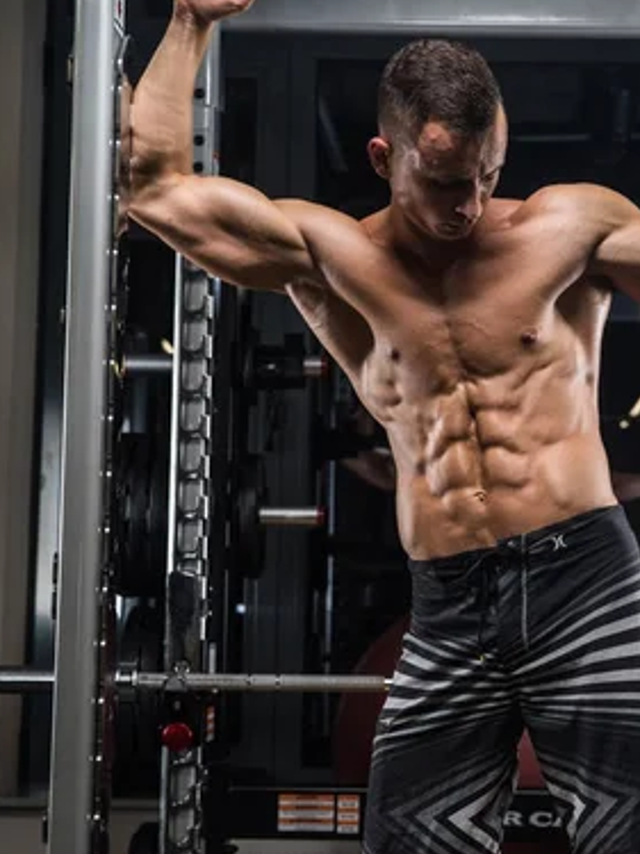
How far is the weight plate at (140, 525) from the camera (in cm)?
291.8
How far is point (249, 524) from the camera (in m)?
2.96
